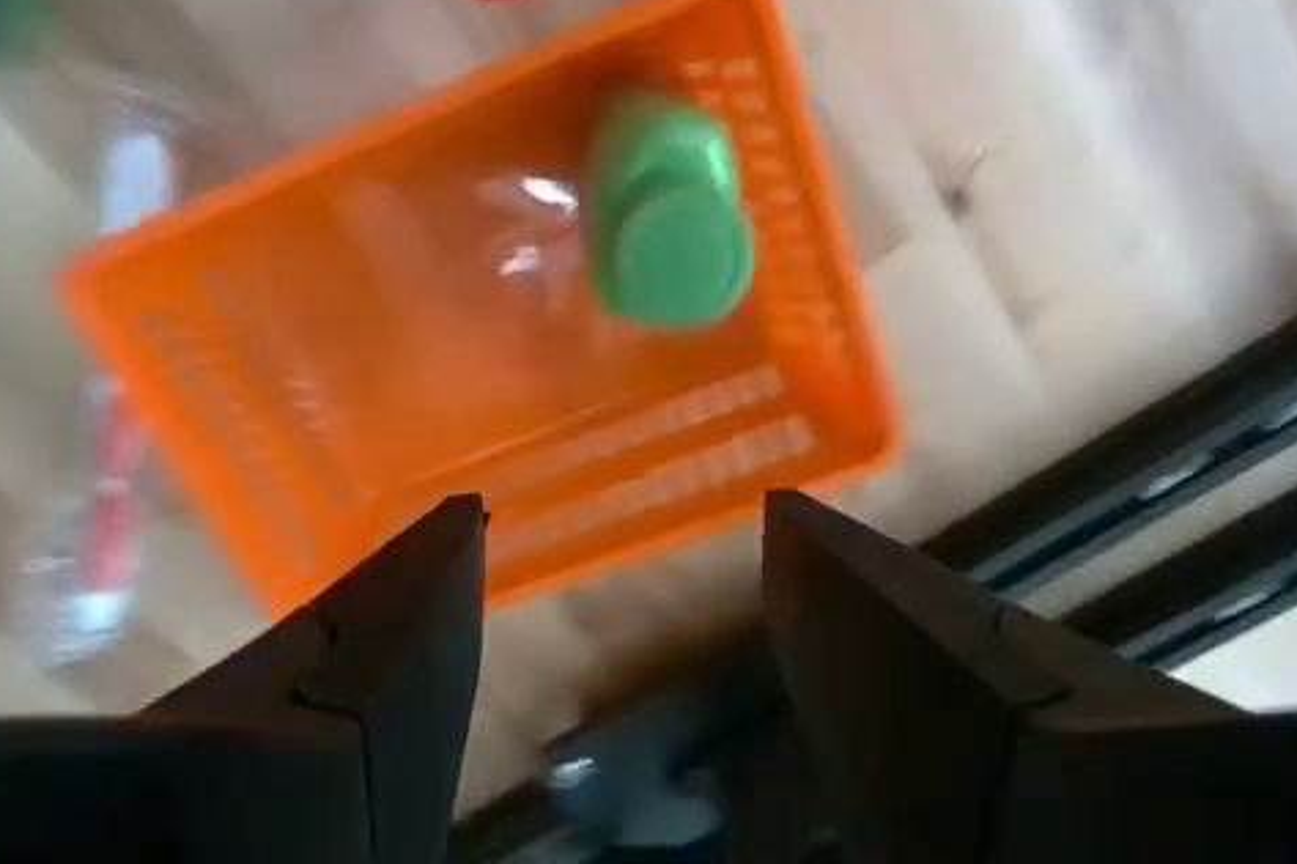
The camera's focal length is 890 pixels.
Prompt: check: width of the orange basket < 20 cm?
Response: yep

